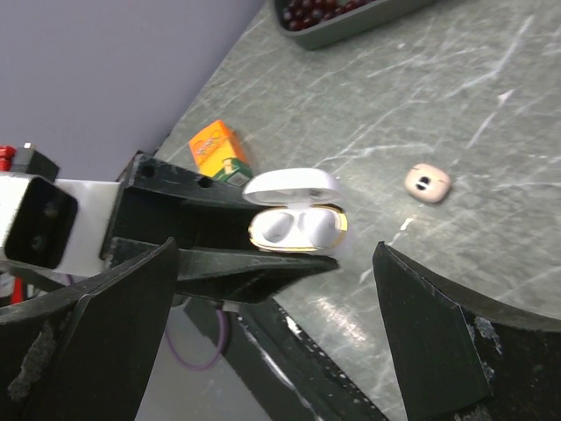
What advance is still needed to bring the fingertips level with the lid (m)? Round it. Just the number.
0.04

Do we move right or left to line up with the white charging case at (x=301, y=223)?
right

Is the gripper going to be short of the white charging case even after moving 0.01 m in the direction it points? Answer yes or no.
Yes

